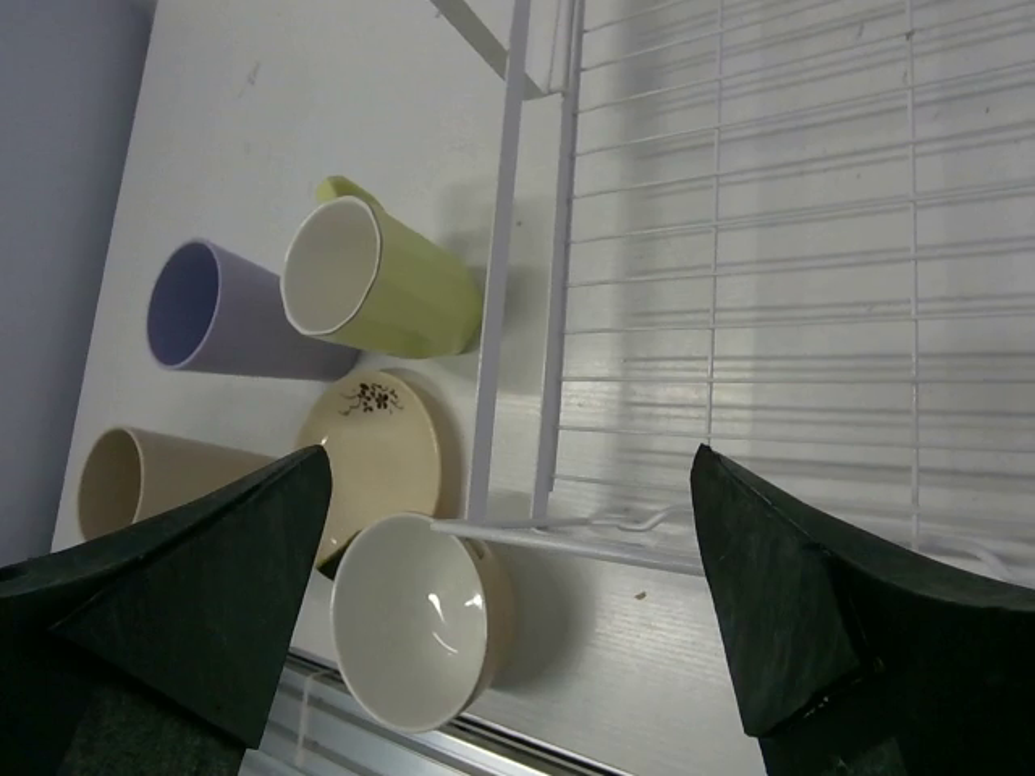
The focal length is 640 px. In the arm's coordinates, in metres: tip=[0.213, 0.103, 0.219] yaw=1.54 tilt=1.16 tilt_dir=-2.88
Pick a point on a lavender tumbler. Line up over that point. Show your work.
Lavender tumbler: at (217, 319)
Going straight down, the gripper lands at: (752, 489)
Gap right in the image ≈ -0.284 m
Gap up in the image ≈ 0.105 m
Image right, in the arm's axes = (cos(yaw), sin(yaw)) = (cos(1.54), sin(1.54)) = (0.031, 1.000)
Image up, in the arm's axes = (-sin(yaw), cos(yaw)) = (-1.000, 0.031)
Move = gap right × image right + gap up × image up = -0.284 × (0.031, 1.000) + 0.105 × (-1.000, 0.031) = (-0.114, -0.281) m
New position = tip + move = (0.213, 0.103) + (-0.114, -0.281) = (0.099, -0.178) m
Length of the move = √((-0.114)² + (-0.281)²) = 0.303 m
Lined up to begin with (within 0.02 m)? 0.303 ≥ 0.02, so no
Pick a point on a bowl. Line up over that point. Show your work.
Bowl: at (422, 598)
Going straight down, the gripper lands at: (752, 489)
Gap right in the image ≈ -0.215 m
Gap up in the image ≈ -0.069 m
Image right, in the arm's axes = (cos(yaw), sin(yaw)) = (cos(1.54), sin(1.54)) = (0.031, 1.000)
Image up, in the arm's axes = (-sin(yaw), cos(yaw)) = (-1.000, 0.031)
Move = gap right × image right + gap up × image up = -0.215 × (0.031, 1.000) + (-0.069) × (-1.000, 0.031) = (0.062, -0.217) m
New position = tip + move = (0.213, 0.103) + (0.062, -0.217) = (0.275, -0.114) m
Length of the move = √(0.062² + (-0.217)²) = 0.226 m
Lined up to begin with (within 0.02 m)? 0.226 ≥ 0.02, so no
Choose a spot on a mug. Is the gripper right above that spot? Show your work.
Mug: at (393, 314)
Going straight down, the gripper lands at: (752, 489)
Gap right in the image ≈ -0.167 m
Gap up in the image ≈ 0.097 m
Image right, in the arm's axes = (cos(yaw), sin(yaw)) = (cos(1.54), sin(1.54)) = (0.031, 1.000)
Image up, in the arm's axes = (-sin(yaw), cos(yaw)) = (-1.000, 0.031)
Move = gap right × image right + gap up × image up = -0.167 × (0.031, 1.000) + 0.097 × (-1.000, 0.031) = (-0.102, -0.164) m
New position = tip + move = (0.213, 0.103) + (-0.102, -0.164) = (0.111, -0.061) m
Length of the move = √((-0.102)² + (-0.164)²) = 0.193 m
Lined up (within 0.02 m)? 0.193 ≥ 0.02, so no
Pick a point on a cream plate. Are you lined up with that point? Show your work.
Cream plate: at (372, 424)
Going straight down, the gripper lands at: (752, 489)
Gap right in the image ≈ -0.271 m
Gap up in the image ≈ 0.052 m
Image right, in the arm's axes = (cos(yaw), sin(yaw)) = (cos(1.54), sin(1.54)) = (0.031, 1.000)
Image up, in the arm's axes = (-sin(yaw), cos(yaw)) = (-1.000, 0.031)
Move = gap right × image right + gap up × image up = -0.271 × (0.031, 1.000) + 0.052 × (-1.000, 0.031) = (-0.060, -0.269) m
New position = tip + move = (0.213, 0.103) + (-0.060, -0.269) = (0.153, -0.166) m
Length of the move = √((-0.060)² + (-0.269)²) = 0.276 m
Lined up (within 0.02 m)? 0.276 ≥ 0.02, so no
